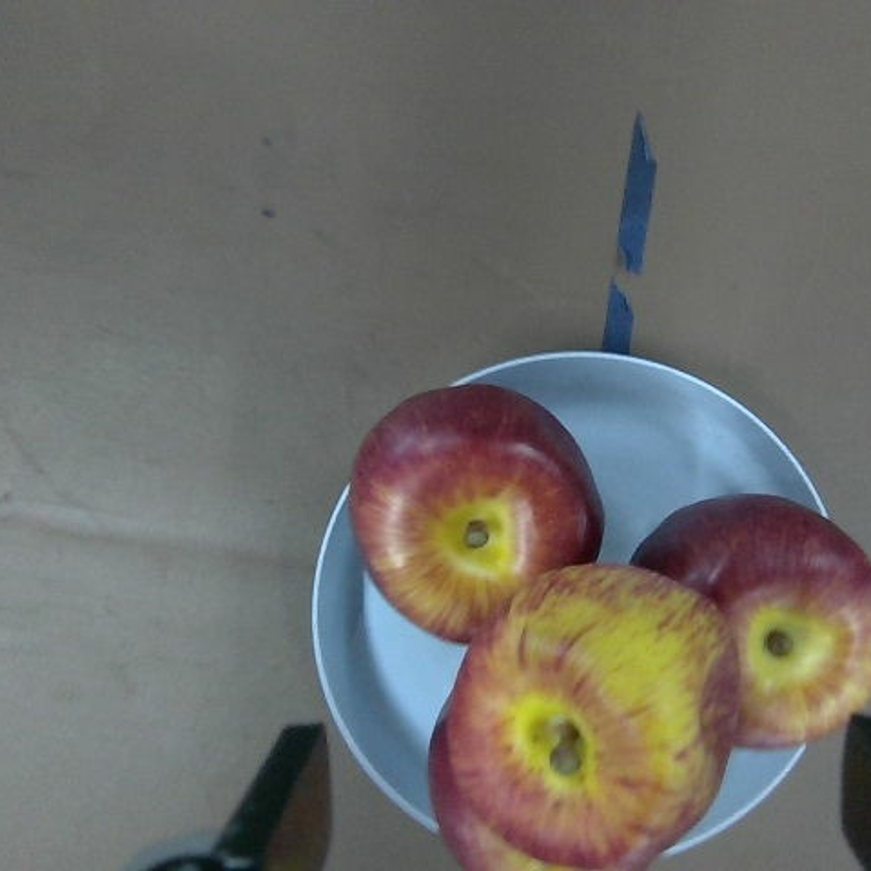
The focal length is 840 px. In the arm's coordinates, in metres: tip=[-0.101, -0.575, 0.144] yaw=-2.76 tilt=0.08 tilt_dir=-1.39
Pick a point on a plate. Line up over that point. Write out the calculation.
Plate: pixel (659, 403)
Spot straight below the gripper: (573, 700)
Offset right in the image: about 0.038 m
Offset up in the image: about 0.065 m
Image right, in the arm's axes = (cos(yaw), sin(yaw)) = (cos(-2.76), sin(-2.76)) = (-0.928, -0.372)
Image up, in the arm's axes = (-sin(yaw), cos(yaw)) = (0.372, -0.928)
Move = offset right * image right + offset up * image up = 0.038 * (-0.928, -0.372) + 0.065 * (0.372, -0.928) = (-0.011, -0.074) m
Target = tip + move = (-0.101, -0.575) + (-0.011, -0.074) = (-0.112, -0.649) m
Distance to move = sqrt((-0.011)^2 + (-0.074)^2) = 0.075 m
Lined up before the move (within 0.02 m)? 0.075 >= 0.02, so no
